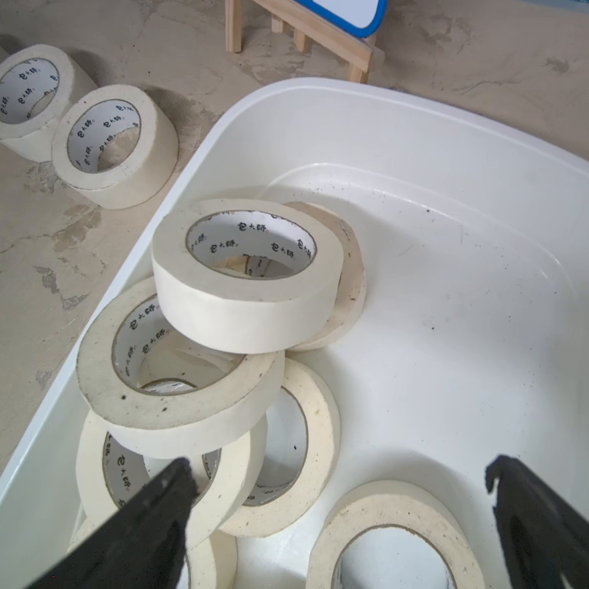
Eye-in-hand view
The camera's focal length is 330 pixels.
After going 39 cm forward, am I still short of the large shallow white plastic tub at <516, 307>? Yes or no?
no
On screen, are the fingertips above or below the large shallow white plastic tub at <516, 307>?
below
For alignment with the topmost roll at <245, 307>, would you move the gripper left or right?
left
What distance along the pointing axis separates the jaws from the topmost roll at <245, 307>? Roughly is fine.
9 cm
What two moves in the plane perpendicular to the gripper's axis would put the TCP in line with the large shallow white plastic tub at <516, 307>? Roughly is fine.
14 cm to the right, 5 cm down
